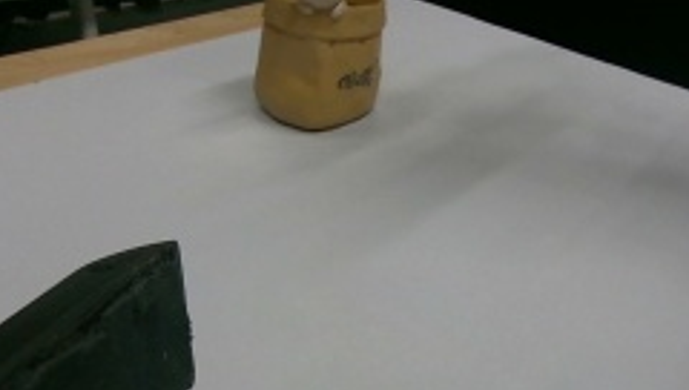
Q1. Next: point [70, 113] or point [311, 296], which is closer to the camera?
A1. Point [311, 296]

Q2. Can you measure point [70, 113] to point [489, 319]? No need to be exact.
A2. 288 millimetres

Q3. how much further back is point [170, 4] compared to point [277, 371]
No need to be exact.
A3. 2190 millimetres

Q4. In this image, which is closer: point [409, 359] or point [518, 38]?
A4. Point [409, 359]

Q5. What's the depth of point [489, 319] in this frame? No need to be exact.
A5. 273 millimetres

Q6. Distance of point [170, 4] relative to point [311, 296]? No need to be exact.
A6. 2351 millimetres

